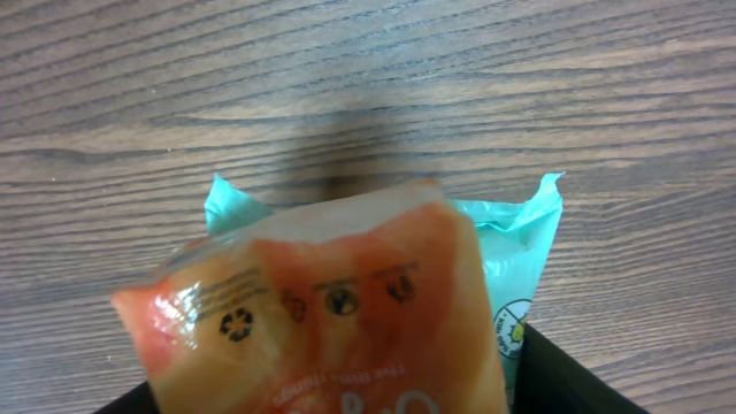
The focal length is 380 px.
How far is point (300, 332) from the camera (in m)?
0.06
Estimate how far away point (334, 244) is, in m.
0.07
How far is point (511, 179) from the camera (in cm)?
18.3
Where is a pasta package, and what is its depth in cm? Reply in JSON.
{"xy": [315, 314], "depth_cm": 6.3}
